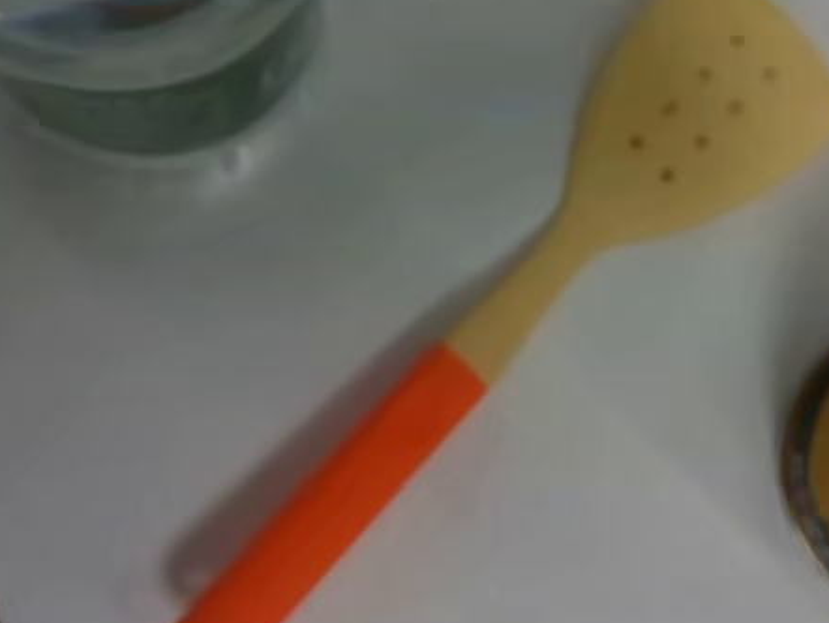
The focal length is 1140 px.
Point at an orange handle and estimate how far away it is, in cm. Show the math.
Location: (347, 492)
Endpoints: (293, 496), (349, 546)
Size in the image = sqrt((349 - 293)^2 + (546 - 496)^2) = 75 px
True size ≈ 1.3 cm
Depth = focal length * true size / size in the image = 1140 * 1.3 / 75 = 19.8 cm
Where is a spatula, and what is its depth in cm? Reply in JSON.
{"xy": [713, 104], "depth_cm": 21.9}
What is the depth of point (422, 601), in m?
0.194
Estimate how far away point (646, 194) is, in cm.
21.4
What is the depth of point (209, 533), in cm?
18.9
